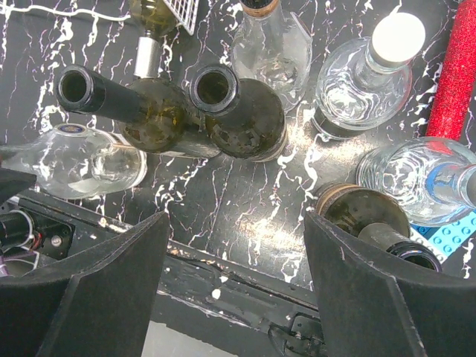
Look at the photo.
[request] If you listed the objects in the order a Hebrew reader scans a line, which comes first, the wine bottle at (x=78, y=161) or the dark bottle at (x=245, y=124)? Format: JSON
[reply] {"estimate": "the dark bottle"}
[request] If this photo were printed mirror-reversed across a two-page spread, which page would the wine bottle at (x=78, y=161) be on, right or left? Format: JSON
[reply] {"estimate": "right"}
